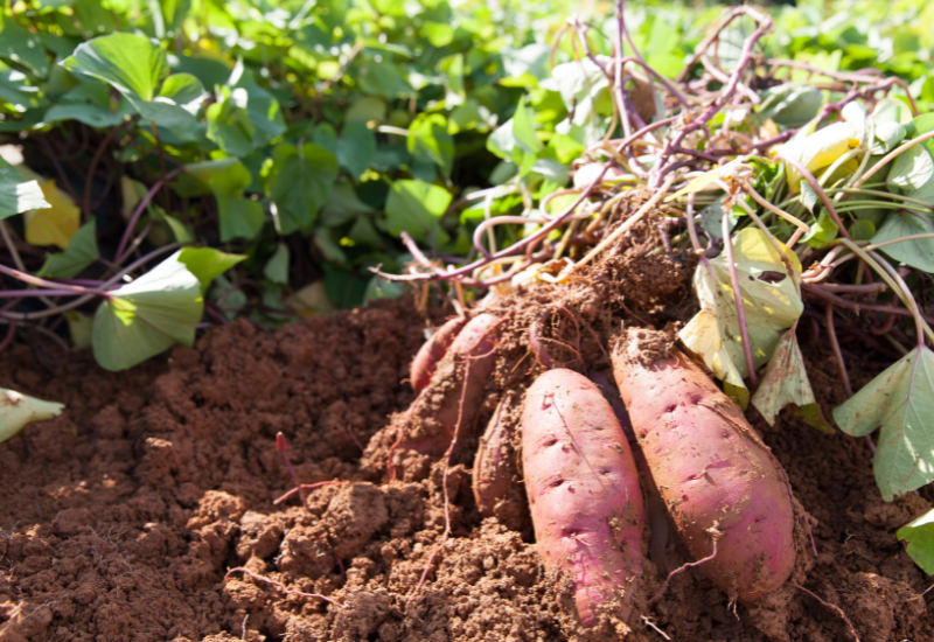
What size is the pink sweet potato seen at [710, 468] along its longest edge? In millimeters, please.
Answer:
157
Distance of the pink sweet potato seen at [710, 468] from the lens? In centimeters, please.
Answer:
36.2
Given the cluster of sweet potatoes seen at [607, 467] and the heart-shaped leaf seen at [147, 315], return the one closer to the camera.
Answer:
cluster of sweet potatoes
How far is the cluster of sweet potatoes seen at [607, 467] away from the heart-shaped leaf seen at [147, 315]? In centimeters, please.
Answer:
33.9
